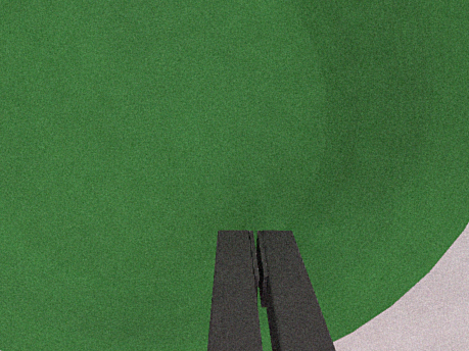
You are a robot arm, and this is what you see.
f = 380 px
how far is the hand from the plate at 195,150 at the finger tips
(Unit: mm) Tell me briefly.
roughly 31 millimeters
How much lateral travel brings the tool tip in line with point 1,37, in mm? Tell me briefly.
Probably 61 millimeters left.
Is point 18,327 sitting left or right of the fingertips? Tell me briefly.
Looks like left.
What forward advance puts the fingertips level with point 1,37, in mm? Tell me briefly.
Around 9 millimeters forward.
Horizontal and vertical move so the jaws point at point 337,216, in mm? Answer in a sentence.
It needs 24 millimeters right and 6 millimeters up.
